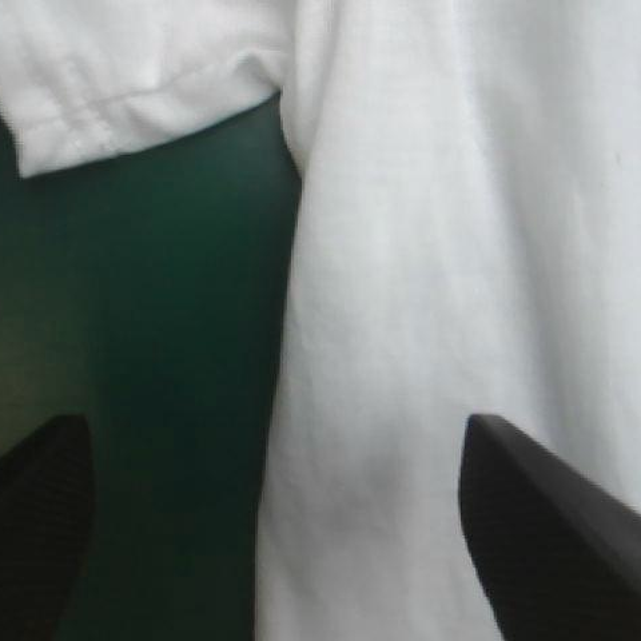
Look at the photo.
Operator: What is the two-direction offset between the gripper axis and the sleeve at (88, 80)?
Robot: Left 3.9 centimeters, up 6.4 centimeters
Operator: vertical offset of the T-shirt at (501, 154) from the tool axis in the gripper's frame?
Robot: Up 4.9 centimeters
Operator: Relative to the gripper, how far over to the left or right is the T-shirt at (501, 154)?
Robot: Right 4.5 centimeters
Operator: Determine the axial distance between the fingertips and the T-shirt at (501, 154).
Robot: 3.5 centimeters
Operator: Depth reading at the sleeve at (88, 80)?
Robot: 13.4 centimeters
